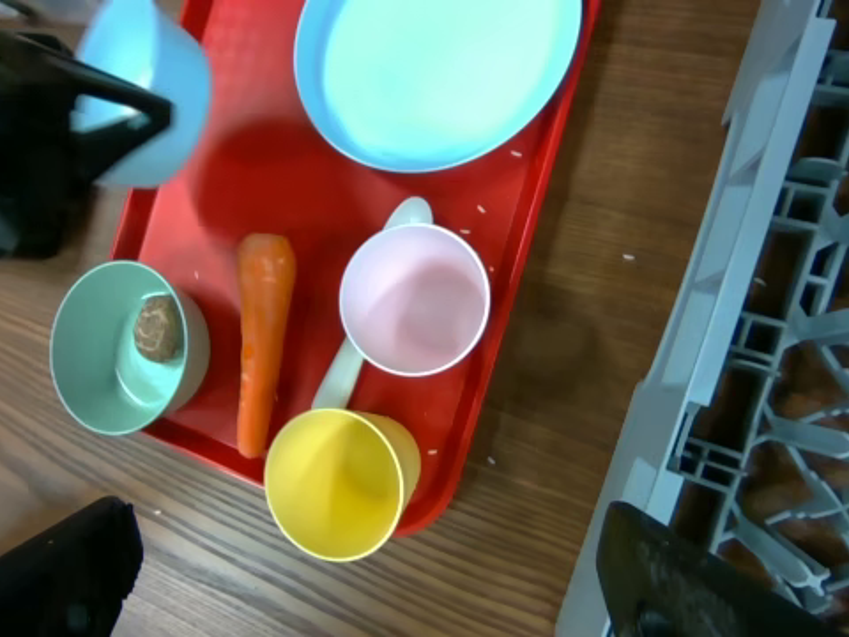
What distance lies between the yellow cup at 342,460 and the tips of the gripper?
Answer: 0.268 m
The carrot at 267,264: still ahead of the fingertips after they advance 0.56 m in the direction they face? (yes/no)
Answer: no
how much left or right till im lined up with the carrot at 267,264
Answer: 0.062 m to the left
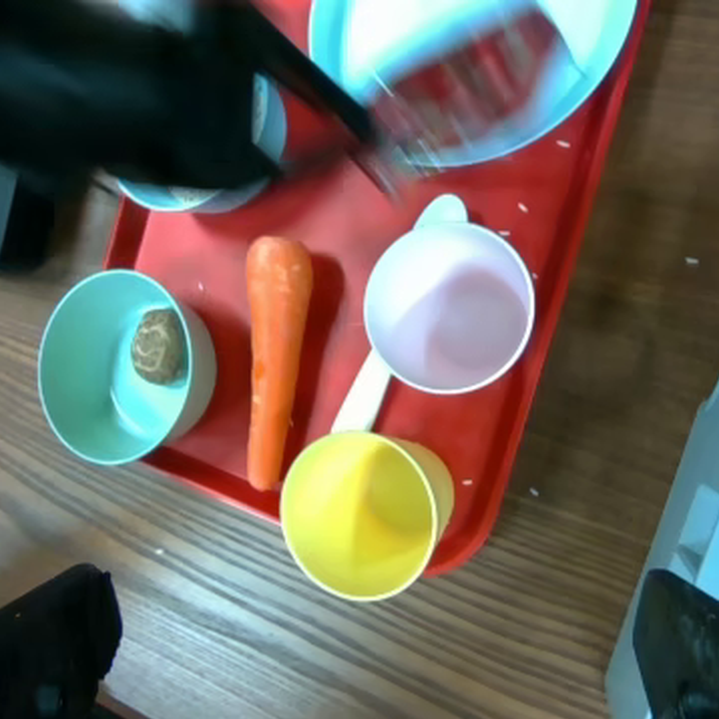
What distance lies between the yellow cup at 368,495 and the tips of the gripper?
Answer: 0.273 m
The carrot at 280,268: still ahead of the fingertips after they advance 0.68 m in the direction they face? (yes/no)
Answer: no
how much left or right till im lined up with the carrot at 280,268
Answer: 0.052 m to the left
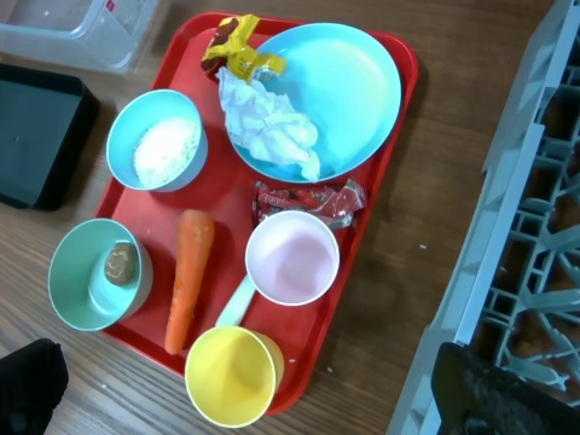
What distance lies between the red wrapper at 330,204 and the tips of the gripper?
Answer: 0.291 m
The carrot at 196,224: still ahead of the fingertips after they advance 0.6 m in the direction they face? (yes/no)
Answer: no
how much left or right till im lined up with the carrot at 196,224
Answer: 0.051 m to the left
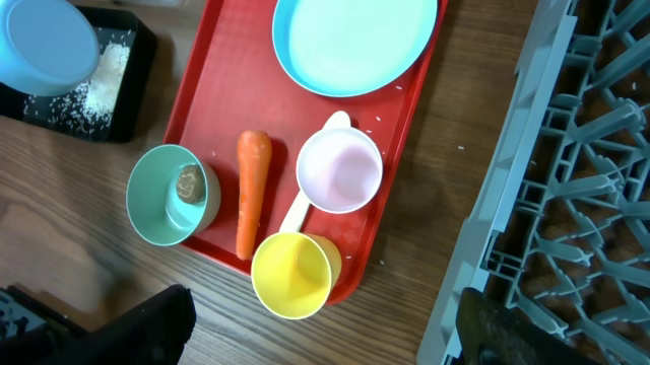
What distance lies between the yellow cup at 297,259 and the tips of the gripper?
Answer: 0.267 m
how much left or right till im lined up with the binned carrot at 254,142
Answer: 0.076 m to the left
